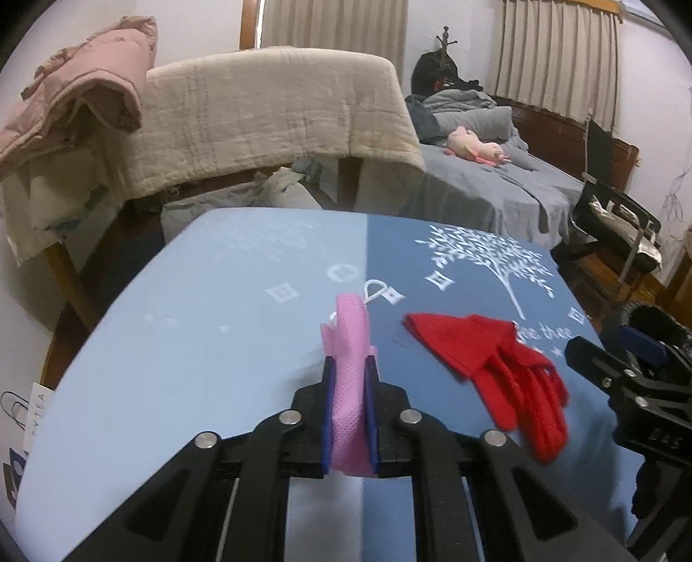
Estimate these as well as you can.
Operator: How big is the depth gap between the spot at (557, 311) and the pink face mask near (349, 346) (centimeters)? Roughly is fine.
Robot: 15
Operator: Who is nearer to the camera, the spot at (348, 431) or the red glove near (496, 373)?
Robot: spot at (348, 431)
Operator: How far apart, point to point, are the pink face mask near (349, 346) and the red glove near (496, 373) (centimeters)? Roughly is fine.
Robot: 15
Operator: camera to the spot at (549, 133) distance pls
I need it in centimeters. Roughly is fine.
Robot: 181
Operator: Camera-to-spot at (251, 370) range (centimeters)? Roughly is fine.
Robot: 19
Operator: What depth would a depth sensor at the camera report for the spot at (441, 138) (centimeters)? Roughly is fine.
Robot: 141
